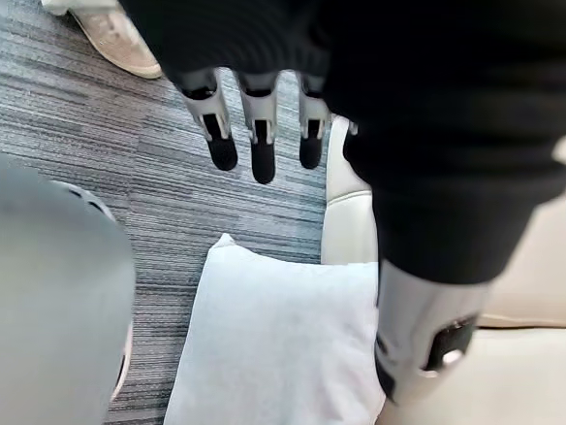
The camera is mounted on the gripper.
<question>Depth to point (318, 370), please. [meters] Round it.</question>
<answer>Approximately 0.32 meters.</answer>
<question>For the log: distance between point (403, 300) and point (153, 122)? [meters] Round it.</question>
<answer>Roughly 0.62 meters in a straight line.</answer>
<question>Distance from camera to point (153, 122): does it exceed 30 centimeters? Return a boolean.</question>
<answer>true</answer>
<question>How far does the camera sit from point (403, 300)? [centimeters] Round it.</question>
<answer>It's about 7 centimeters away.</answer>
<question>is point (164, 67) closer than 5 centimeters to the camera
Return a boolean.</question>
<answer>false</answer>
